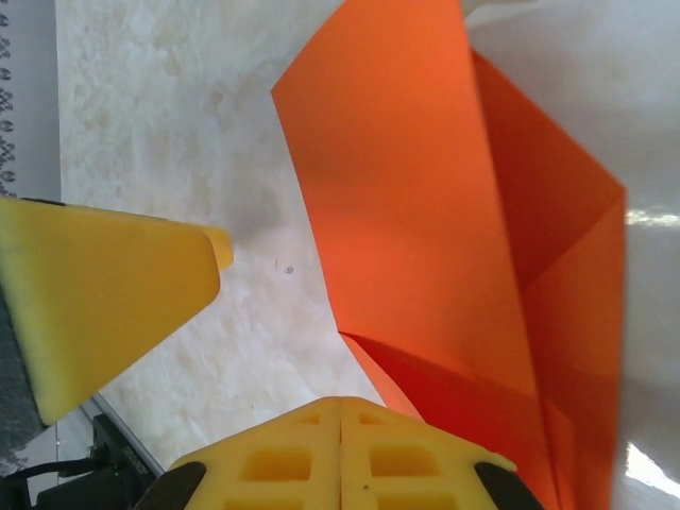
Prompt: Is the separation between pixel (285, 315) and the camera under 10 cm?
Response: No.

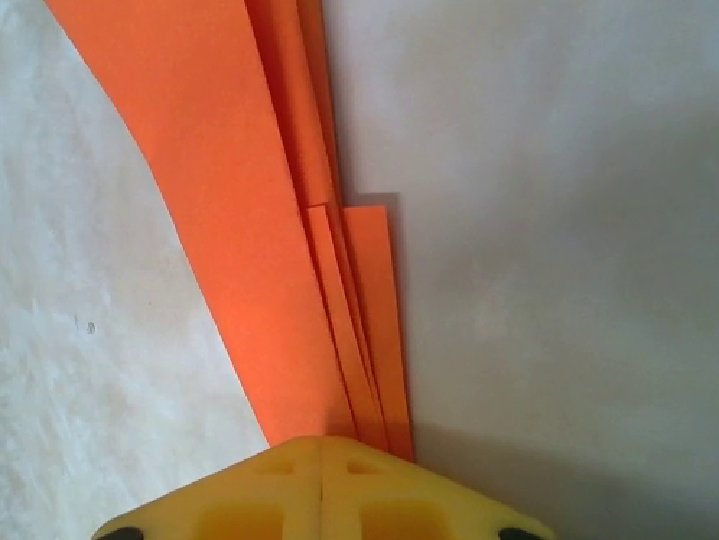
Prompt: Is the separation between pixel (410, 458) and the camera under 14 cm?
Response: Yes.

